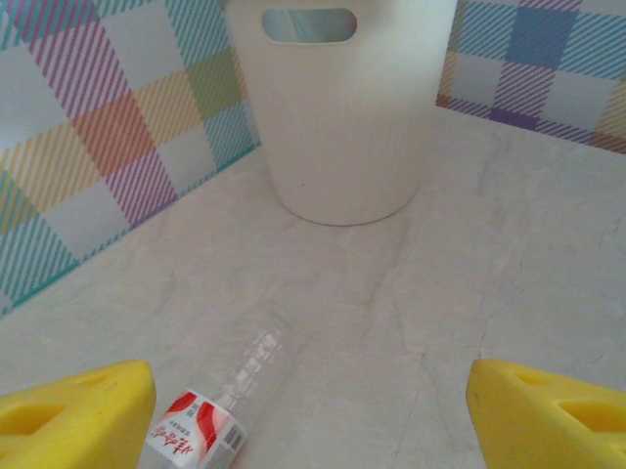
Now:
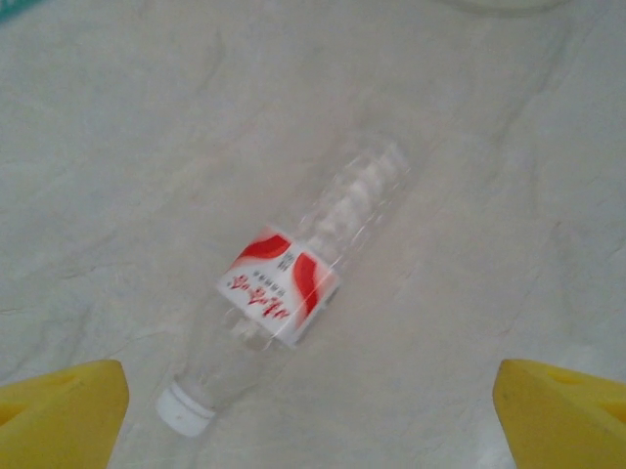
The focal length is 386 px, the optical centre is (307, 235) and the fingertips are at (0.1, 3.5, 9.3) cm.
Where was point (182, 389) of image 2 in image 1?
out of view
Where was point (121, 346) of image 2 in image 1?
out of view
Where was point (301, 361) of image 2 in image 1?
out of view
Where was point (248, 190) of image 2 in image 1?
[188, 372]
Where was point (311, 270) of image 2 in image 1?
[211, 413]
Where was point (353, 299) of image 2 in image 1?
[267, 445]
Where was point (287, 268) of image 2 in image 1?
[192, 414]
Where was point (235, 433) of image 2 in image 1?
out of view
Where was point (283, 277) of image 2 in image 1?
[189, 421]
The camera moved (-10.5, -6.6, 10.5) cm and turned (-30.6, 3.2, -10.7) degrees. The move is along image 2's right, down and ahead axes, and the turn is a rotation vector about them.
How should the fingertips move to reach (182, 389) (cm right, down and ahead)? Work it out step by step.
Match in image 1: out of view, so can't triangulate
Estimated depth: about 21.0 cm
Right of the camera: about -6.9 cm
Down from the camera: about 8.5 cm
From the fingertips = (right, down, depth) - fingertips = (-6.9, 8.5, 21.0) - (0.1, 3.5, 9.3) = (-7.0, 5.0, 11.7) cm
Between the fingers? no
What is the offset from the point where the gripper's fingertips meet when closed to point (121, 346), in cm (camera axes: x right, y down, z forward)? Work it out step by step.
Match in image 1: out of view, so can't triangulate
Estimated depth: about 25.6 cm
Right of the camera: about -12.5 cm
Down from the camera: about 7.4 cm
From the fingertips = (right, down, depth) - fingertips = (-12.5, 7.4, 25.6) - (0.1, 3.5, 9.3) = (-12.6, 3.9, 16.3) cm
Between the fingers? no
